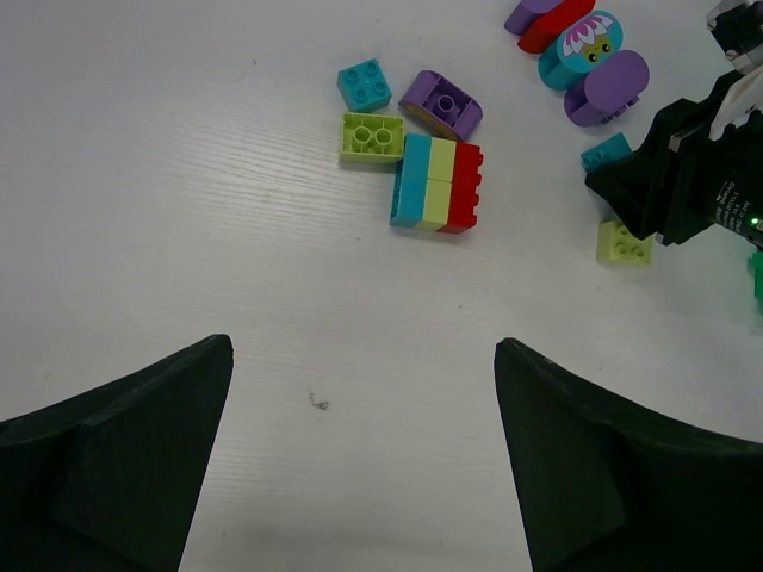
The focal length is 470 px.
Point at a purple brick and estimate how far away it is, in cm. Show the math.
Position in the image: (433, 100)
Endpoints: (412, 85), (474, 130)
Size in the image = √((474 − 412)² + (130 − 85)²) = 77 px
Physical size ≈ 5.8 cm
Distance = focal length × physical size / size in the image = 470 × 5.8 / 77 = 35.4 cm
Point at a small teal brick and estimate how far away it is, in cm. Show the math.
Position in the image: (364, 88)
Endpoints: (354, 65), (374, 110)
Size in the image = √((374 − 354)² + (110 − 65)²) = 49 px
Physical size ≈ 3.5 cm
Distance = focal length × physical size / size in the image = 470 × 3.5 / 49 = 33.6 cm
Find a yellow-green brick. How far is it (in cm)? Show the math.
Position in the image: (444, 149)
Endpoints: (439, 181), (444, 139)
Size in the image = √((444 − 439)² + (181 − 139)²) = 42 px
Physical size ≈ 3.1 cm
Distance = focal length × physical size / size in the image = 470 × 3.1 / 42 = 34.7 cm
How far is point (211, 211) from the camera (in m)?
0.346
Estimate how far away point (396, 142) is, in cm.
35.2
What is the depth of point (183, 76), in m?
0.348
